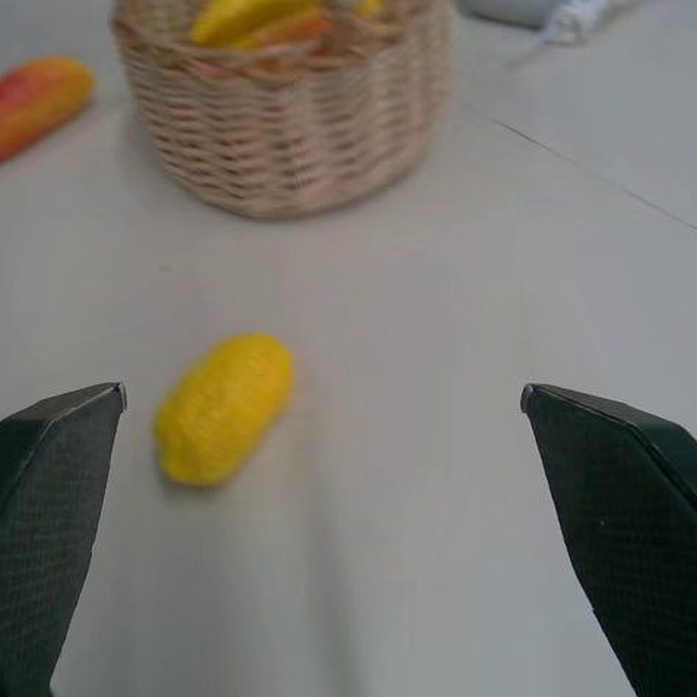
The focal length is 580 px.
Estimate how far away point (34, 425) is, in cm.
7.3
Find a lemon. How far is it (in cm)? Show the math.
Pixel: (221, 404)
Edge pixels: (168, 477), (276, 339)
Apparent size = √((276 - 168)² + (477 - 339)²) = 175 px
Real size ≈ 7.7 cm
Depth = focal length × real size / apparent size = 580 × 7.7 / 175 = 25.5 cm
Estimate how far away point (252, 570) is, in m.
0.23
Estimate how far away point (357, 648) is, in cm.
21.4
